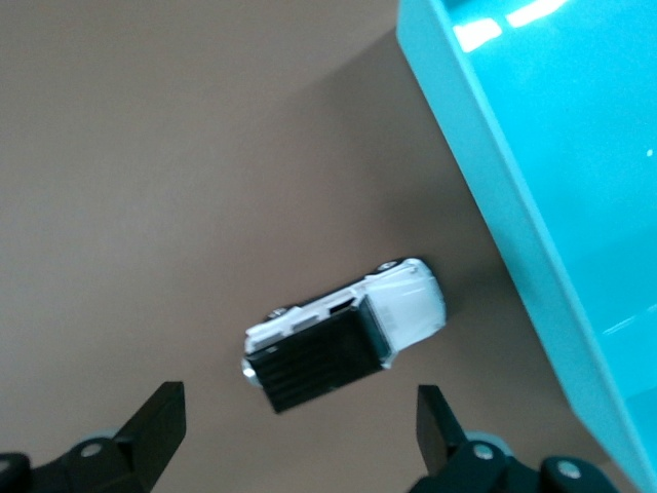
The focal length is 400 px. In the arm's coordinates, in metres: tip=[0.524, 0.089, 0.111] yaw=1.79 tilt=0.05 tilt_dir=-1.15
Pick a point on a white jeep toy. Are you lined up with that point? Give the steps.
White jeep toy: pixel (349, 340)
Going straight down, the gripper lands at: (316, 338)
Gap right in the picture ≈ 0.019 m
Gap up in the picture ≈ -0.001 m
Picture right, in the arm's axes = (cos(yaw), sin(yaw)) = (cos(1.79), sin(1.79)) = (-0.217, 0.976)
Picture up, in the arm's axes = (-sin(yaw), cos(yaw)) = (-0.976, -0.217)
Move = gap right × picture right + gap up × picture up = 0.019 × (-0.217, 0.976) + (-0.001) × (-0.976, -0.217) = (-0.003, 0.019) m
Target = tip + move = (0.524, 0.089) + (-0.003, 0.019) = (0.521, 0.108) m
Length of the move = √((-0.003)² + 0.019²) = 0.019 m
Lined up (within 0.02 m)? 0.019 < 0.02, so yes
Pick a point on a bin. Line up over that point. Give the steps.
Bin: pixel (534, 175)
Going straight down, the gripper lands at: (316, 338)
Gap right in the picture ≈ 0.138 m
Gap up in the picture ≈ 0.094 m
Picture right, in the arm's axes = (cos(yaw), sin(yaw)) = (cos(1.79), sin(1.79)) = (-0.217, 0.976)
Picture up, in the arm's axes = (-sin(yaw), cos(yaw)) = (-0.976, -0.217)
Move = gap right × picture right + gap up × picture up = 0.138 × (-0.217, 0.976) + 0.094 × (-0.976, -0.217) = (-0.122, 0.114) m
Target = tip + move = (0.524, 0.089) + (-0.122, 0.114) = (0.402, 0.203) m
Length of the move = √((-0.122)² + 0.114²) = 0.167 m
Lined up already (within 0.02 m)? 0.167 ≥ 0.02, so no
